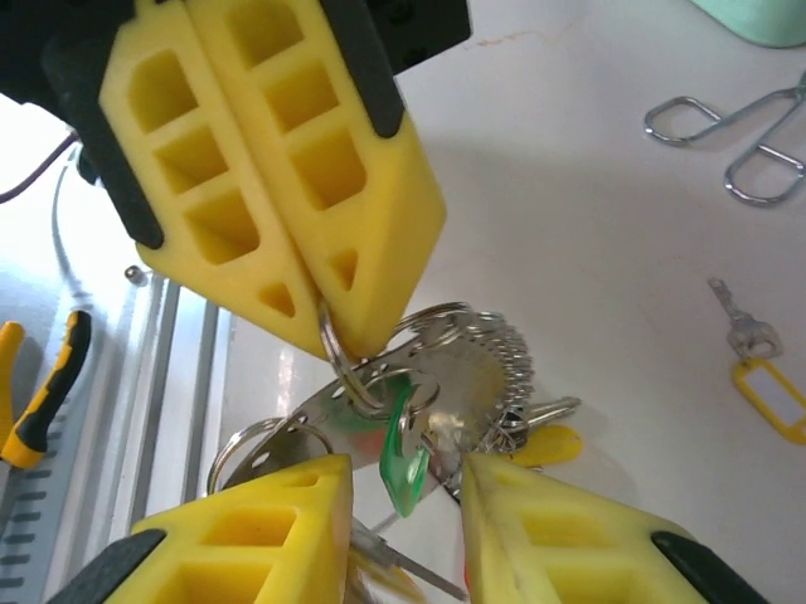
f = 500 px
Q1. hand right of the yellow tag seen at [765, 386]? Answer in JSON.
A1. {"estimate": false}

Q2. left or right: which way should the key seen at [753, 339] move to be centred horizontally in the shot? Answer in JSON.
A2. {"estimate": "left"}

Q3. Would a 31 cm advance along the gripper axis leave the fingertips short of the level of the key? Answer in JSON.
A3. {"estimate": false}

